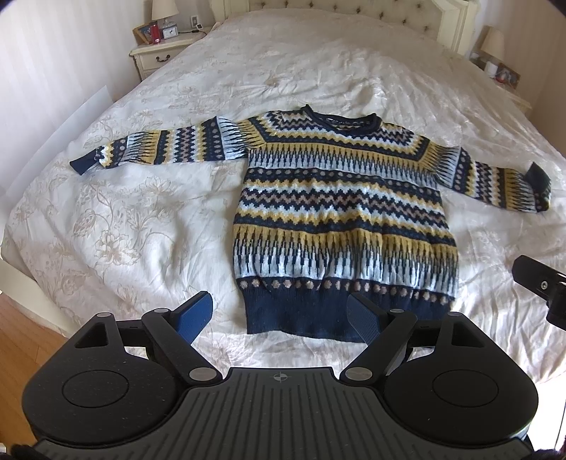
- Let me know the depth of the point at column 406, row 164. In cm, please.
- The camera is separated from the point at column 406, row 164 by 53 centimetres.
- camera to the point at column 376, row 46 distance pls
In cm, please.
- The distance from the camera to the point at column 376, row 46 is 104 centimetres.
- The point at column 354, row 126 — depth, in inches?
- The camera is separated from the point at column 354, row 126 by 23 inches.
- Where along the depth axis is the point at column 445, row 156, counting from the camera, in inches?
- The depth of the point at column 445, row 156 is 21 inches.
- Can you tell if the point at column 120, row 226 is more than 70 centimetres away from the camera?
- No.
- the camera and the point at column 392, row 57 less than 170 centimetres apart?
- Yes.
